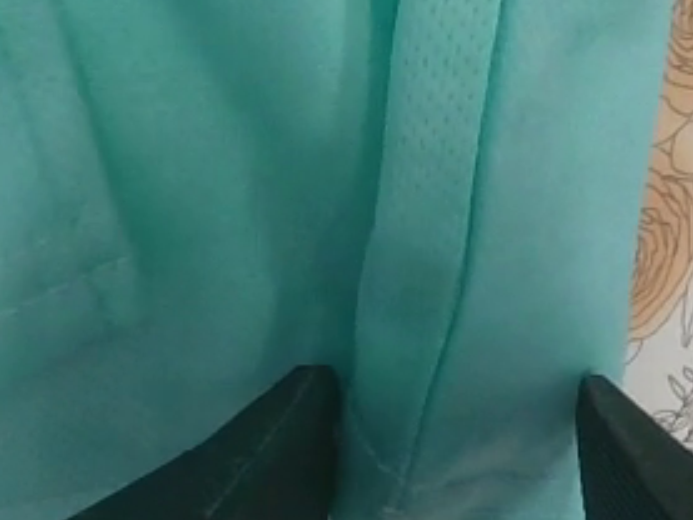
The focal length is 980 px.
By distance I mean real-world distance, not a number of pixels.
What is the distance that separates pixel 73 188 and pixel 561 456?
0.083m

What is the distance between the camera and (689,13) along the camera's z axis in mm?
152

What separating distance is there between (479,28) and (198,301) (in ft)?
0.172

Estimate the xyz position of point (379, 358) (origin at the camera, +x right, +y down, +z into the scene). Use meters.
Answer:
(0.005, 0.014, 0.138)

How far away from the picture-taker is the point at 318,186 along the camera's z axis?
13.7cm

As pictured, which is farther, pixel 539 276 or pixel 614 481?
pixel 539 276

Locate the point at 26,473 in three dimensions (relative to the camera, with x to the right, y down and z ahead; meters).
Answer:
(-0.044, 0.030, 0.141)

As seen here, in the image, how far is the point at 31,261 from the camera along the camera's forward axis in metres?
0.126

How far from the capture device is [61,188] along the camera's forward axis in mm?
125

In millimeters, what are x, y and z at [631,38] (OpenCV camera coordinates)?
(39, -30, 131)

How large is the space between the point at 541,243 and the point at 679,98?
4.5cm

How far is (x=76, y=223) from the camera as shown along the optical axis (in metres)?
0.126

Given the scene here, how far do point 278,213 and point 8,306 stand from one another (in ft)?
0.119

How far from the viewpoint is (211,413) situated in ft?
0.480

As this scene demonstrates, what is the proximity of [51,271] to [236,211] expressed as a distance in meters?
0.025

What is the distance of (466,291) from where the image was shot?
0.132m

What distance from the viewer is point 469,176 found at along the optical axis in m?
0.126

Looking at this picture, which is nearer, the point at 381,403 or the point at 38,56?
the point at 38,56

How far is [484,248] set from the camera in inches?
5.12
